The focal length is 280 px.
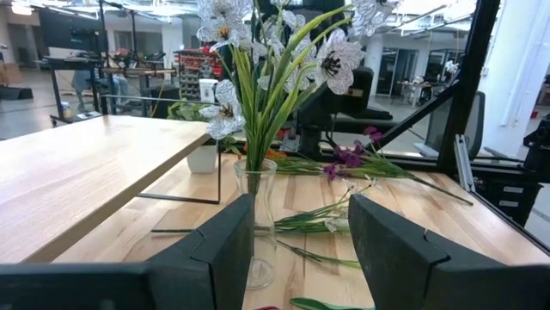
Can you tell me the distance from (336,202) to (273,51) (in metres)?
0.375

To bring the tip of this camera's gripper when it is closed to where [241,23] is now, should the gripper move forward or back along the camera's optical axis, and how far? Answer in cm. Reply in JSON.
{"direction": "forward", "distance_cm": 11.3}

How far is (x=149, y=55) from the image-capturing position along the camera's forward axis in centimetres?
366.2

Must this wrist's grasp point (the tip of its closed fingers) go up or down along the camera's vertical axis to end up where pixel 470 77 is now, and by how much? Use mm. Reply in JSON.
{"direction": "up", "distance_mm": 207}

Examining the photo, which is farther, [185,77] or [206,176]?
[185,77]

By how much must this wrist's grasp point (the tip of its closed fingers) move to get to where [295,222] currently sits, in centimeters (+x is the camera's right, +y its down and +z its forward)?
(1.8, 8.5, 33.8)

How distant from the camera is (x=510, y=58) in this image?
2704 mm

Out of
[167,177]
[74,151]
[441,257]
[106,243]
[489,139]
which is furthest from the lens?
[489,139]

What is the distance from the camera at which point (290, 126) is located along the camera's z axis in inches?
29.74

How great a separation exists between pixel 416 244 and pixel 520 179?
85.5 cm

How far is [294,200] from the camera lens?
54.1 cm

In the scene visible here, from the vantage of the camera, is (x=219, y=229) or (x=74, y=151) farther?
(x=74, y=151)

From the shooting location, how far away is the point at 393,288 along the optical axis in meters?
0.074

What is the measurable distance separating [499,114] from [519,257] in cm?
308.5

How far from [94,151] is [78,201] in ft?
0.392

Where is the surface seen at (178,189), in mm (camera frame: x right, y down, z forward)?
(-196, 61, 550)

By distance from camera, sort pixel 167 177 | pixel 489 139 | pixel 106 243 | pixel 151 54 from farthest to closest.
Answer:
1. pixel 151 54
2. pixel 489 139
3. pixel 167 177
4. pixel 106 243

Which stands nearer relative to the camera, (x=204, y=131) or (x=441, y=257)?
(x=441, y=257)

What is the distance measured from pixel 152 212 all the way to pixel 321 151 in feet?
1.527

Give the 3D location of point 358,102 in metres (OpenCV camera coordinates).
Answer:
(0.106, -0.073, 0.363)

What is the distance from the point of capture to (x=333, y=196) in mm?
570

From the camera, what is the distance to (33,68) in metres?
3.635

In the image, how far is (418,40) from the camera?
353.6 centimetres

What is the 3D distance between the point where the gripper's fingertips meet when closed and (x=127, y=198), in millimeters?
175

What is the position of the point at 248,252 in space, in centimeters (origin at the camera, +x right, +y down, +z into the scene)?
(-0.9, 3.1, 9.2)

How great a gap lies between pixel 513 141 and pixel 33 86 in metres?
5.703

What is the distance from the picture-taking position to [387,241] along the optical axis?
0.248 feet
